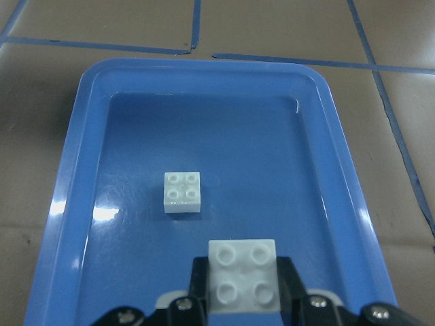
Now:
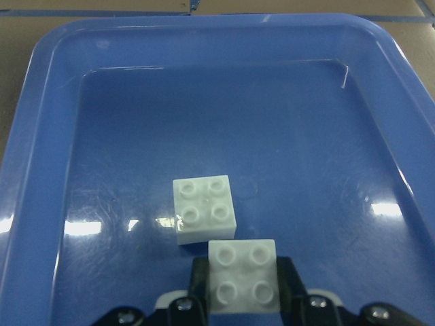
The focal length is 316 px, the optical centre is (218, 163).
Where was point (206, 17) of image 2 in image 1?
[199, 61]
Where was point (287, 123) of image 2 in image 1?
[247, 140]
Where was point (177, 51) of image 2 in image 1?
[177, 83]
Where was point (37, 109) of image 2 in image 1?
[83, 121]
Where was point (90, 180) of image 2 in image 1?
[113, 168]
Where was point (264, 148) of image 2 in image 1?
[228, 156]
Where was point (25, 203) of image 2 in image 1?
[75, 179]
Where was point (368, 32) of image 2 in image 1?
[312, 79]
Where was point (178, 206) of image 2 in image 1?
[166, 188]
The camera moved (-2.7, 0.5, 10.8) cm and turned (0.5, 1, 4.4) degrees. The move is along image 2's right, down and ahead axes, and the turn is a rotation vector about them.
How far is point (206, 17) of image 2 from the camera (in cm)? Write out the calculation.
Same point in image 1: (199, 61)
Lens distortion: small
Without the rotation = (199, 61) rotated by (-0.5, -1, -4.4) degrees = (186, 66)
Shift in y = 66 - 17 = 49 px
Pixels from centre = 66 - 163 = -97 px
Depth = (focal length * move down - pixels from centre * move ahead) / shift = (316 * 0.5 - (-97) * 10.8) / 49 = (158 - (-1047.6)) / 49 = 1205.6 / 49 = 24.6 cm
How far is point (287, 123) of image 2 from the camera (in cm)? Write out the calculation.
Same point in image 1: (247, 140)
Lens distortion: small
Without the rotation = (247, 140) rotated by (-0.5, -1, -4.4) degrees = (240, 141)
Shift in x = 240 - 287 = -47 px
Pixels from centre = 240 - 218 = 22 px
Depth = (focal length * move right - pixels from centre * move ahead) / shift = (316 * (-2.7) - 22 * 10.8) / (-47) = (-853.2 - 237.6) / (-47) = -1090.8 / (-47) = 23.2 cm
